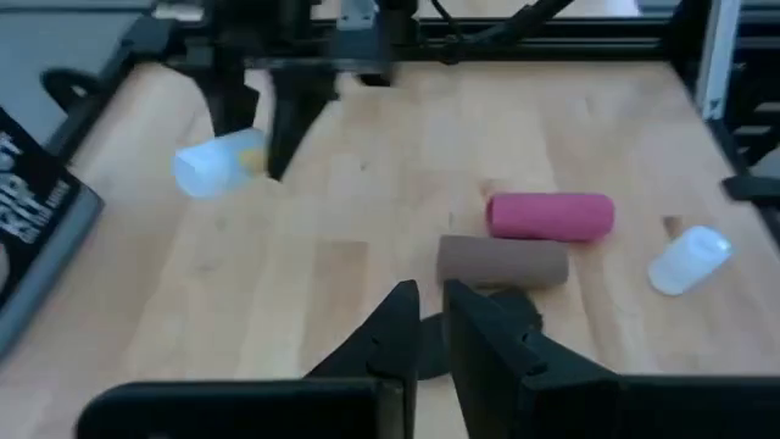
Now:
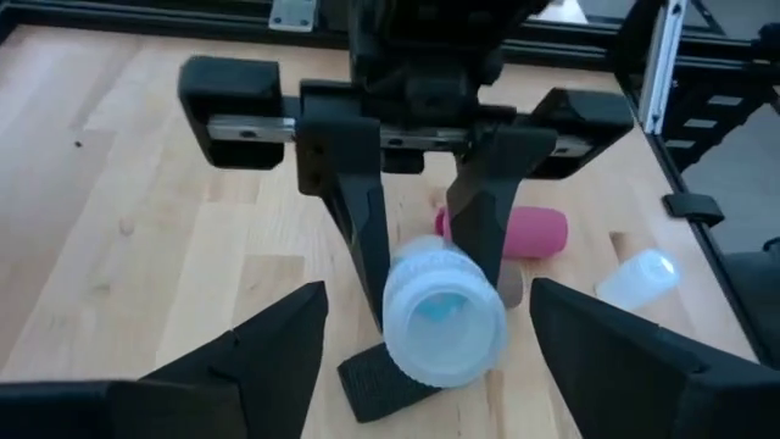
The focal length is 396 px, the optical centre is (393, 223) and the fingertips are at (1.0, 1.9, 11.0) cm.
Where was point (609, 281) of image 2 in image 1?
[659, 261]
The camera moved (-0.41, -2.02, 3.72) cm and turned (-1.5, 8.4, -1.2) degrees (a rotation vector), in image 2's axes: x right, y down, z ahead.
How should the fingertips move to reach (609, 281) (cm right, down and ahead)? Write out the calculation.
Same point in image 1: (659, 261)
Lens distortion: small
Corrected for the turn = (659, 261) rotated by (1.5, -8.4, 1.2) degrees = (581, 252)
Shift in y = 252 - 281 = -29 px
Pixels from centre = 252 - 223 = 29 px
Depth = (focal length * move down - pixels from centre * move ahead) / shift = (396 * (-2.02) - 29 * 3.72) / (-29) = (-799.92 - 107.88) / (-29) = -907.8 / (-29) = 31.3 cm
Right of the camera ≈ 17.3 cm
Down from the camera ≈ 4.6 cm
Offset = (right, down, depth) - fingertips = (17.3, 4.6, 31.3) - (1.0, 1.9, 11.0) = (16.3, 2.7, 20.3) cm
If I closed now, would that point be between the fingertips? no
